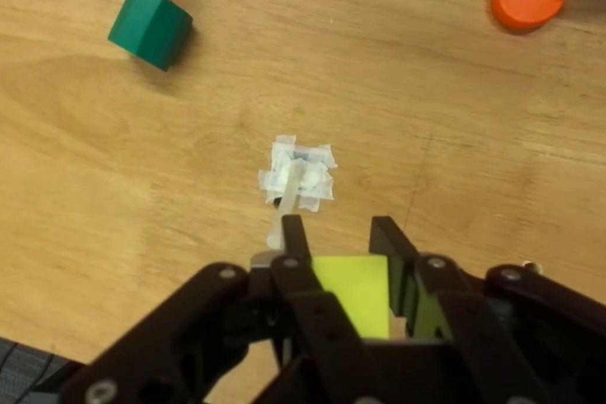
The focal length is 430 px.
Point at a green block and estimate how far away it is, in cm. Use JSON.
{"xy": [151, 28], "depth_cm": 24.8}
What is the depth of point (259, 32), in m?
0.275
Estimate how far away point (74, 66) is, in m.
0.295
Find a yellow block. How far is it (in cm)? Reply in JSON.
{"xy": [359, 296], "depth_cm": 14.5}
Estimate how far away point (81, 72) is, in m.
0.295
